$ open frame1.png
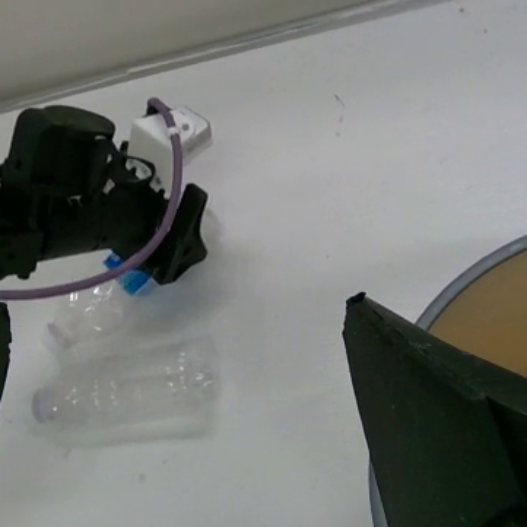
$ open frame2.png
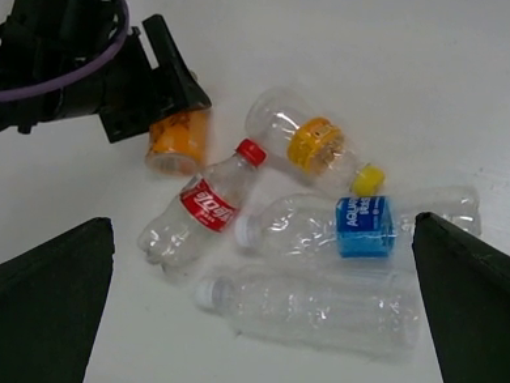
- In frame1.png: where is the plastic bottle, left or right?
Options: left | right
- left
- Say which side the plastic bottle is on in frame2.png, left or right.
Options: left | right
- right
